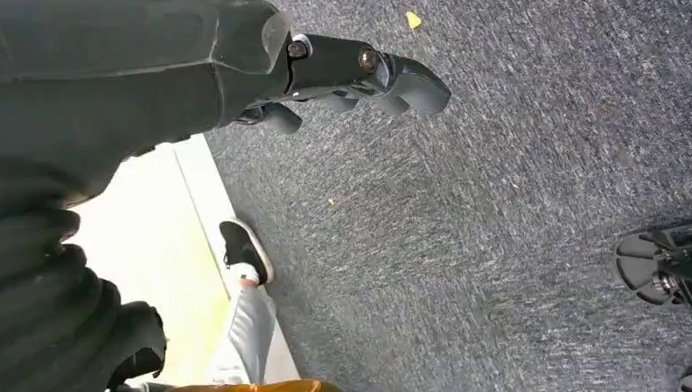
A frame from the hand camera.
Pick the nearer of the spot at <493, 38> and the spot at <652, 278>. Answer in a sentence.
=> It's the spot at <652, 278>.
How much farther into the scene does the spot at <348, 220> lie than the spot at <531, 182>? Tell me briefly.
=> 27.0 cm farther.
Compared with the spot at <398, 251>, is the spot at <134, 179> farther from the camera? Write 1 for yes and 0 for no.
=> 1
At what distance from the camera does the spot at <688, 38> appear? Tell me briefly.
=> Looks like 38.3 cm.
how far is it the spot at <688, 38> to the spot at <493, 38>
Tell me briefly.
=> Straight line: 19.9 cm.
